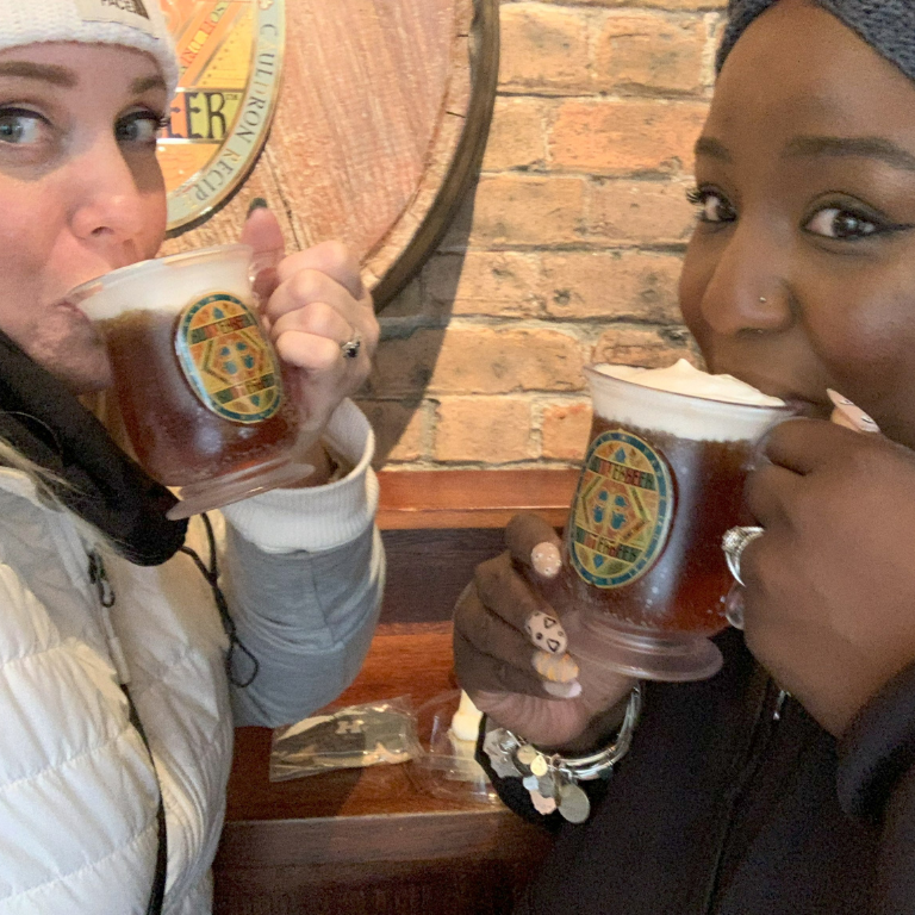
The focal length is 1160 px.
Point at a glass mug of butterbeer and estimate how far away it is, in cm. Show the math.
Pixel: (659, 517)
Opposite edges: (630, 674), (685, 362)
Span in pixels = sqrt((685 - 630)^2 + (674 - 362)^2) = 317 px
Real span ≈ 13.5 cm
Depth = focal length * real span / span in pixels = 1160 * 13.5 / 317 = 49.4 cm
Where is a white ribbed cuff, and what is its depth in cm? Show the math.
Pixel: (317, 502)
Opposite edges: (260, 547), (374, 447)
Span in pixels = sqrt((374 - 260)^2 + (547 - 447)^2) = 152 px
Real span ≈ 7.9 cm
Depth = focal length * real span / span in pixels = 1160 * 7.9 / 152 = 60.3 cm
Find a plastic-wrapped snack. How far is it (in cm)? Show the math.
Pixel: (346, 740)
Opposite edges: (271, 757), (415, 724)
Span in pixels = sqrt((415 - 271)^2 + (757 - 724)^2) = 148 px
Real span ≈ 9.5 cm
Depth = focal length * real span / span in pixels = 1160 * 9.5 / 148 = 74.5 cm
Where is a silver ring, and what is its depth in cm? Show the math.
Pixel: (738, 547)
Opposite edges: (730, 573), (744, 528)
Span in pixels = sqrt((744 - 730)^2 + (573 - 528)^2) = 47 px
Real span ≈ 2.0 cm
Depth = focal length * real span / span in pixels = 1160 * 2.0 / 47 = 49.4 cm
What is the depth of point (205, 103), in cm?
78.4
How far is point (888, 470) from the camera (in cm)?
43.5
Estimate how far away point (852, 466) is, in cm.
44.0
